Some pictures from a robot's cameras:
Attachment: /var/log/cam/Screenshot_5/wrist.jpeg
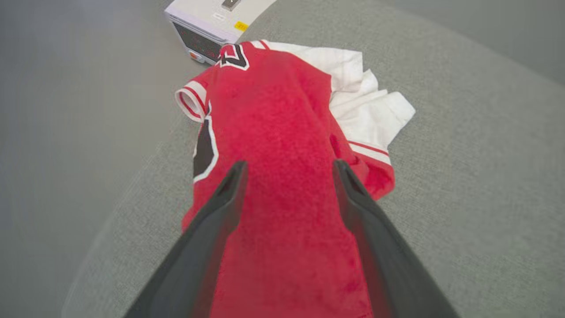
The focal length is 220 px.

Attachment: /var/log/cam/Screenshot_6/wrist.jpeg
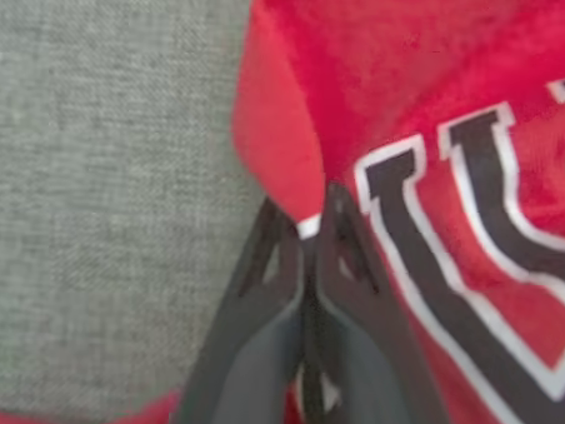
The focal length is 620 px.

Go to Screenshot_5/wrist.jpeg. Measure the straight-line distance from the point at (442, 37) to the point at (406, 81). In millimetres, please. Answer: About 79 mm
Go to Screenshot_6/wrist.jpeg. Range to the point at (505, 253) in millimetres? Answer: About 99 mm
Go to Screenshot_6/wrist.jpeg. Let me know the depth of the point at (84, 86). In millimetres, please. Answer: About 113 mm
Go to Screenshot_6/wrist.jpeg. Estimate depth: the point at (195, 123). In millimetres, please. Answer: About 113 mm
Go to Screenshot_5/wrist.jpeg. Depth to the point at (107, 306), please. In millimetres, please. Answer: About 174 mm
